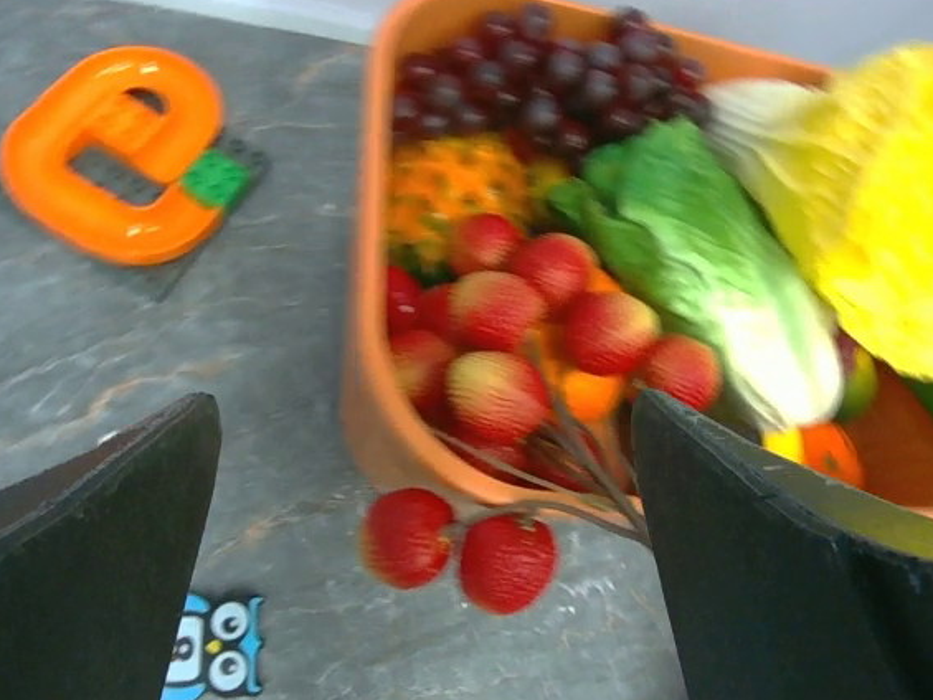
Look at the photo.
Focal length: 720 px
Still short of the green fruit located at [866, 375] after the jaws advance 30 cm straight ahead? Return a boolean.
False
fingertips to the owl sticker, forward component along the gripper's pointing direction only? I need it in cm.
~2.2 cm.
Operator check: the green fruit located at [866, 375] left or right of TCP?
Right.
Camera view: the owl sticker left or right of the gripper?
Left.
